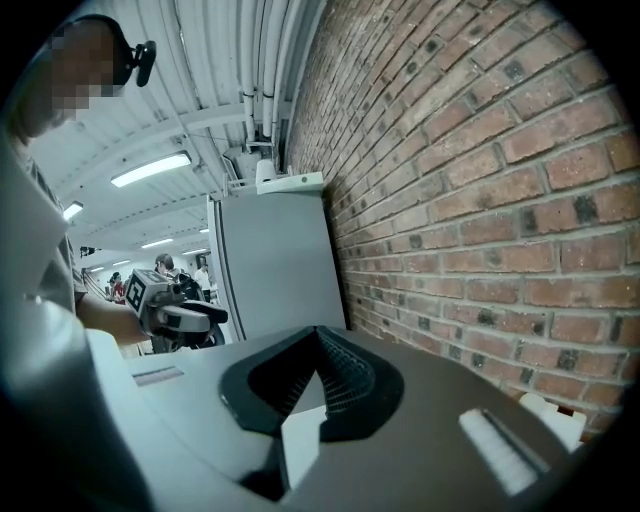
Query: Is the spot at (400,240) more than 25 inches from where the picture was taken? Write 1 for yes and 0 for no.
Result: 0
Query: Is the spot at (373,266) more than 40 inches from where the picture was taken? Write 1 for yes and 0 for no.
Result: 0
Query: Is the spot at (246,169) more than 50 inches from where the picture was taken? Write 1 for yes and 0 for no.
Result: 1
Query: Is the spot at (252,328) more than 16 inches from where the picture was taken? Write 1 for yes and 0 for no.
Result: 1
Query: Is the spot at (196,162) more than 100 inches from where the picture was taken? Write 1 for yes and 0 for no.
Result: 0
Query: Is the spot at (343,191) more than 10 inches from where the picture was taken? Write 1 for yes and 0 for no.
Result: 1
